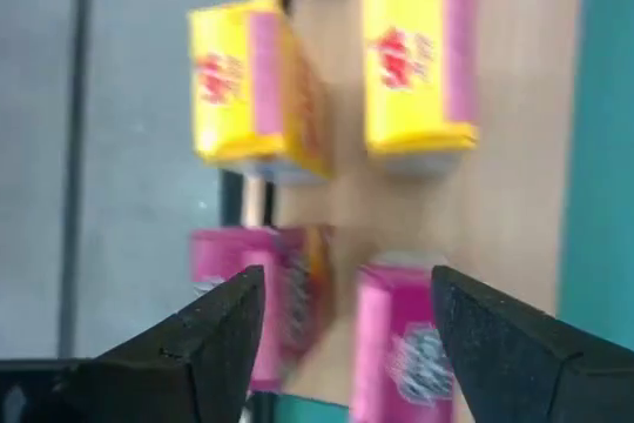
Q1. How far left/right, up/down and in/out from the fingertips is the yellow cereal box @ <417, 31>? A rough figure will do.
A1. Right by 3 cm, then up by 7 cm, then forward by 7 cm.

Q2. How far left/right, up/down and in/out from the fingertips is the pink Raisin Bran cereal box @ <403, 377>? A rough figure will do.
A2. Right by 2 cm, then down by 6 cm, then forward by 2 cm.

